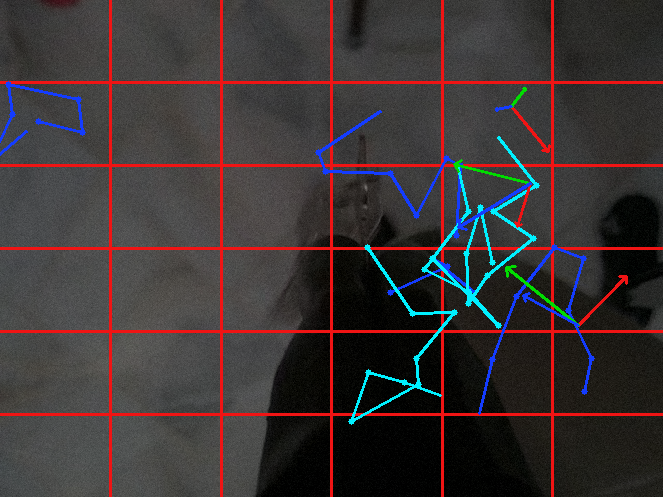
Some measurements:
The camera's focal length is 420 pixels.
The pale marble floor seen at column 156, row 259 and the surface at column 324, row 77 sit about 35.8 cm from each other.
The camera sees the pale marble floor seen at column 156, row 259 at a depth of 62.1 cm.
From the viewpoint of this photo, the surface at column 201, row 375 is 65.5 cm away.
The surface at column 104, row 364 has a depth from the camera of 66.2 cm.
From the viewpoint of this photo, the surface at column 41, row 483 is 77.3 cm away.
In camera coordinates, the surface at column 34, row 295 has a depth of 64.7 cm.
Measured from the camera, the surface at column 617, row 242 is 59.4 cm away.
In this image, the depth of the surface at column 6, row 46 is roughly 58.9 cm.
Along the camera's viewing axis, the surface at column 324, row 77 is 57.9 cm out.
